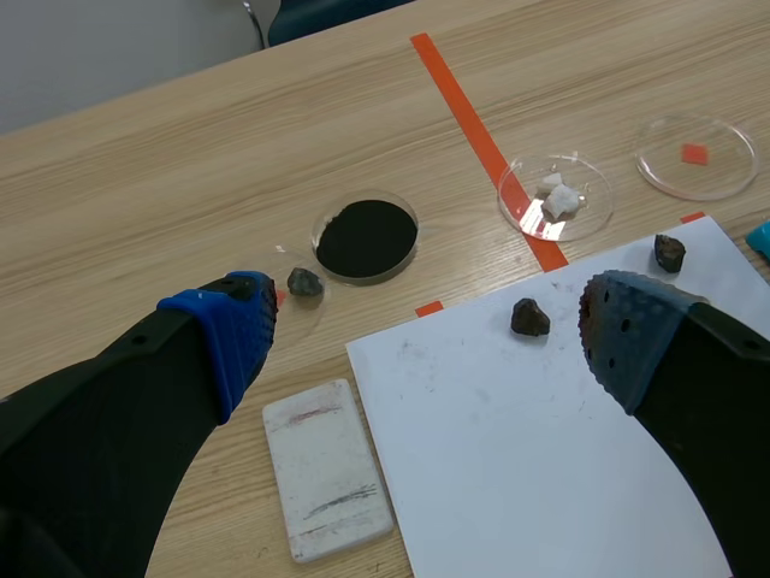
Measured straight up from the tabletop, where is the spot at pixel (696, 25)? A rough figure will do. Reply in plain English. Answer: It's 0 mm up.
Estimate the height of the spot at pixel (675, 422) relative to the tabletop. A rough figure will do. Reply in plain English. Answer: It's 219 mm up.
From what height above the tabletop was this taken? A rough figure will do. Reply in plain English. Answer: It's 316 mm up.
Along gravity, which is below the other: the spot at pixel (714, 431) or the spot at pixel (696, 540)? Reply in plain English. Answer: It's the spot at pixel (696, 540).
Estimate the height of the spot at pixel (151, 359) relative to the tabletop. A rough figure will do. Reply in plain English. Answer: It's 247 mm up.
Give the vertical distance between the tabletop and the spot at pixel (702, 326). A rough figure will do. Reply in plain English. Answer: It's 237 mm up.
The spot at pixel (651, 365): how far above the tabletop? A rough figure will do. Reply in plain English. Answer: It's 222 mm up.
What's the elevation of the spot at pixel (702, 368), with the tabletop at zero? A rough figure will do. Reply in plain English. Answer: It's 232 mm up.
